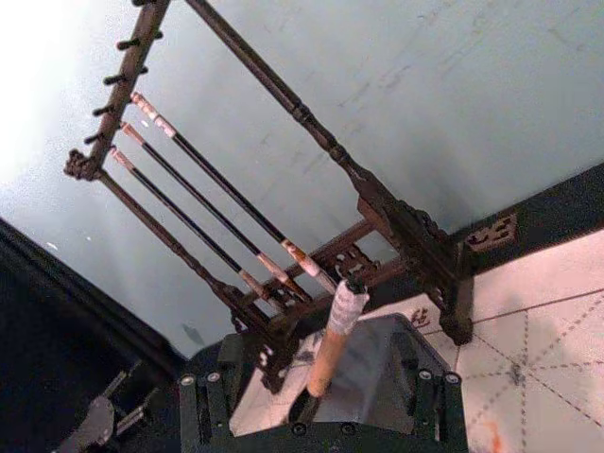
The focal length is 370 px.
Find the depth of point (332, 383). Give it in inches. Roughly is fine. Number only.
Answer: 10
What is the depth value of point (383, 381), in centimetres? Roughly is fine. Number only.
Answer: 23
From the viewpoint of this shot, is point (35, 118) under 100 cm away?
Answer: yes
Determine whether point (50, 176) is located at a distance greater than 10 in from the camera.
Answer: yes
